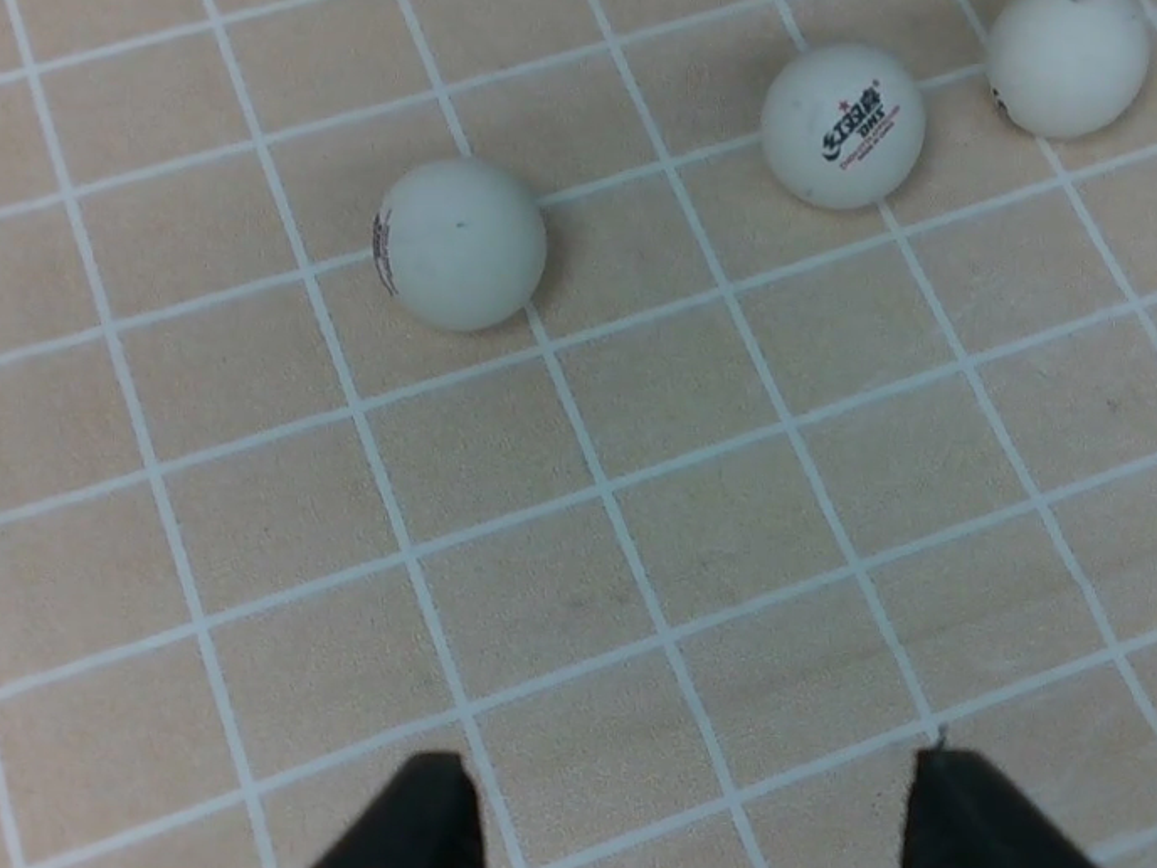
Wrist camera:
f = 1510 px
Question: Width of the table tennis ball at (841, 103) please. Give it in millimeters. A rough figure will do.
Answer: 39 millimeters

